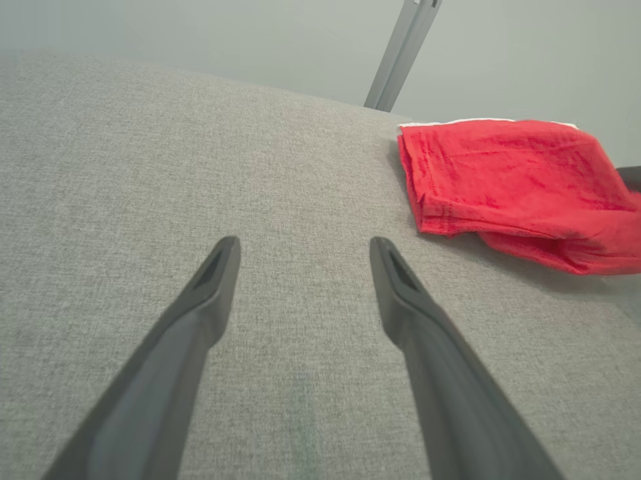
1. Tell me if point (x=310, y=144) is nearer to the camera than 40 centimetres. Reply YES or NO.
YES.
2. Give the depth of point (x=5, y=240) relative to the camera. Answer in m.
0.144 metres.
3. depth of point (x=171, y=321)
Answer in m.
0.071 metres.
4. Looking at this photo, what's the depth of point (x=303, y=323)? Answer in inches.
6.5 inches.
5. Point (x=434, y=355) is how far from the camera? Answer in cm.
7.1 centimetres.
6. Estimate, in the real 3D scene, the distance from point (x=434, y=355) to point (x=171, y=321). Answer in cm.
5.8 centimetres.
